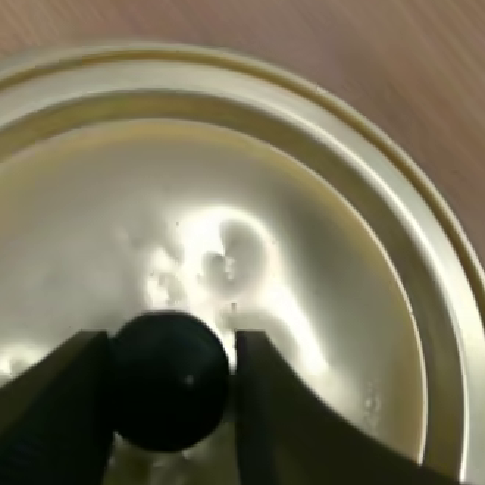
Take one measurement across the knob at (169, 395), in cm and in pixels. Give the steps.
True size ≈ 2.9 cm
Opposite edges: (168, 310), (171, 451)
Apparent size = sqrt((171 - 168)^2 + (451 - 310)^2) = 141 px
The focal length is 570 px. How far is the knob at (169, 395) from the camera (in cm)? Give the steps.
Distance from the camera = focal length * true size / apparent size = 570 * 2.9 / 141 = 11.7 cm
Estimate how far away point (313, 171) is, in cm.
14.9
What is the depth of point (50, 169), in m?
0.14
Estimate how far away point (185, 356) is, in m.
0.12
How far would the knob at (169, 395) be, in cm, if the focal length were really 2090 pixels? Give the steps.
Distance from the camera = focal length * true size / apparent size = 2090 * 2.9 / 141 = 43.0 cm
